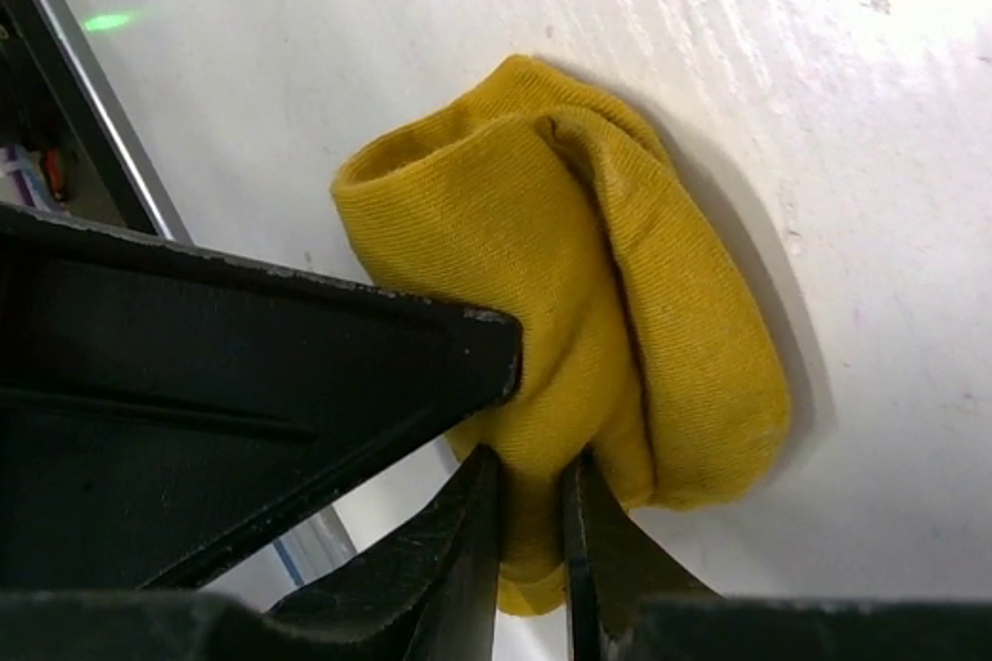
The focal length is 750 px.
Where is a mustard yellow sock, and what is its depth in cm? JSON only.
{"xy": [533, 202], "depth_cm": 12.2}
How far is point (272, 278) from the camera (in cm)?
10.6
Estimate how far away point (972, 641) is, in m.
0.03
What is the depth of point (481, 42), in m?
0.14
